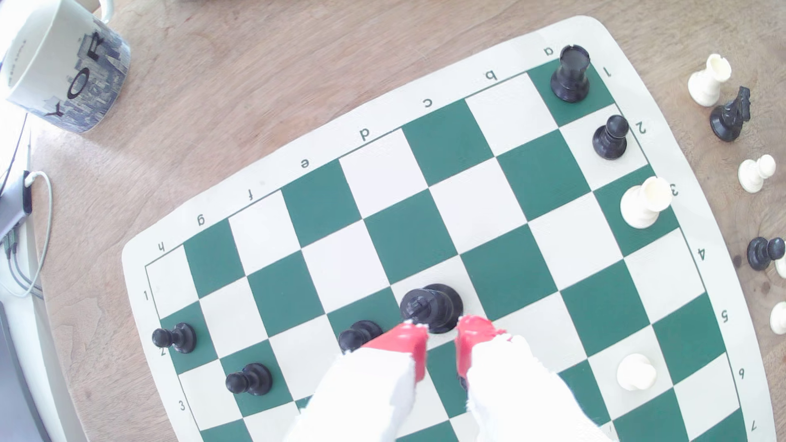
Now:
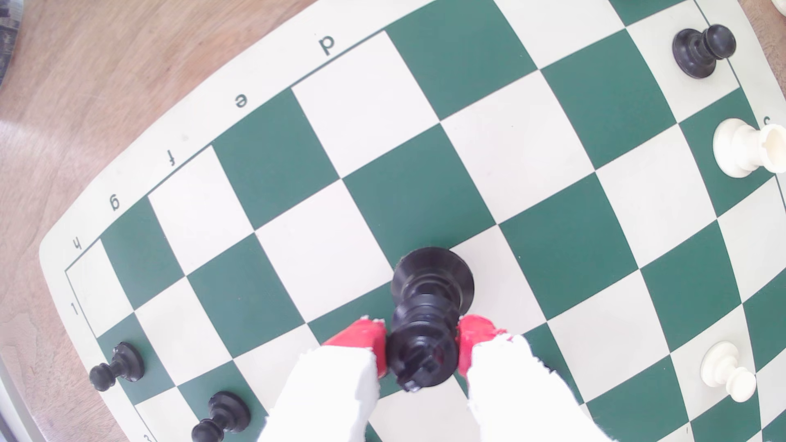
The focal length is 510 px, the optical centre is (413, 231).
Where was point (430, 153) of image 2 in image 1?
[420, 208]
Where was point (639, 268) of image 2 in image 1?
[558, 290]
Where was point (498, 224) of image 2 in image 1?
[459, 254]
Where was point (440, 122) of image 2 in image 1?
[428, 187]
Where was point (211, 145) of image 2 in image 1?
[280, 190]
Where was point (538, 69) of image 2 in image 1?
[494, 156]
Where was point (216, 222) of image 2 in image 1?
[274, 241]
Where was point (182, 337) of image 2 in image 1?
[233, 320]
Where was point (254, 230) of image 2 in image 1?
[301, 248]
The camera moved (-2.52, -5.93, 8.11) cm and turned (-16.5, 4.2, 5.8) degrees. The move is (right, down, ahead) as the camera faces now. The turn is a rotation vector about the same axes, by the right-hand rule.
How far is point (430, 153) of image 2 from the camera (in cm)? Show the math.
Same point in image 1: (420, 208)
Lens distortion: small
Corrected for the turn = (420, 208) rotated by (16.5, -4.2, -5.8) degrees = (371, 56)
Parallax in y = 56 − 153 = -97 px
Pixels from centre = 56 − 231 = -175 px
Depth = (focal length × move down − pixels from centre × move ahead) ÷ parallax = (510 × (-5.93) − (-175) × 8.11) ÷ (-97) = (-3024.3 − (-1419.25)) ÷ (-97) = -1605.05 ÷ (-97) = 16.5 cm
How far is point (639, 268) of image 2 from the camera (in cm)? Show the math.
Same point in image 1: (558, 290)
Lens distortion: too large to triangulate
Depth by eye ≈ 15.9 cm
